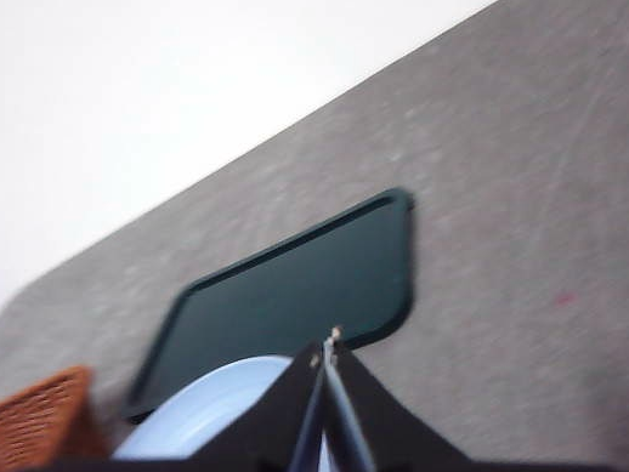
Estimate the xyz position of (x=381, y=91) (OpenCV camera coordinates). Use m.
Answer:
(0.084, -0.181, 0.687)

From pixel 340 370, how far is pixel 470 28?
651mm

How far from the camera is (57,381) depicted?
1.417 ft

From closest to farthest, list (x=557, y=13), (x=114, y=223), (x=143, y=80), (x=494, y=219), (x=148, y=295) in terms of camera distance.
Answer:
(x=494, y=219) < (x=557, y=13) < (x=148, y=295) < (x=143, y=80) < (x=114, y=223)

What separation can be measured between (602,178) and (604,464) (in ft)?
0.596

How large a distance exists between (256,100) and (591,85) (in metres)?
0.494

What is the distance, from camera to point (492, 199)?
1.242 feet

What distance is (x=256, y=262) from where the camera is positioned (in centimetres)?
51.1

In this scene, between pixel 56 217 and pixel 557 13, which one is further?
pixel 56 217

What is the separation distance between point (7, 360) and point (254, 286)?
491mm

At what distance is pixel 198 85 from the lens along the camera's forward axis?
2.625 feet

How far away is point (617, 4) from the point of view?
1.591ft

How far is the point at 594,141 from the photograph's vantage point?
360 millimetres

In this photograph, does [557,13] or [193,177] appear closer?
[557,13]

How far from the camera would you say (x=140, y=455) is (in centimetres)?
35.4

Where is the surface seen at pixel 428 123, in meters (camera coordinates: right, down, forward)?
(0.111, -0.110, 0.535)

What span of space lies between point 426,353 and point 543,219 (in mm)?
111

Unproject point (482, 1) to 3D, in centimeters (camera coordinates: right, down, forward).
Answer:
(21.2, -29.5, 69.5)

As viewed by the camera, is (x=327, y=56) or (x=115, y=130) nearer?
(x=327, y=56)

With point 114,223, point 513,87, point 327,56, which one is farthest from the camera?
point 114,223

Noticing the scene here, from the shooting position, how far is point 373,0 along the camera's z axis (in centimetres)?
70.9

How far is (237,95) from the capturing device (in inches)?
31.48

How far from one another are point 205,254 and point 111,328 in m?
0.137
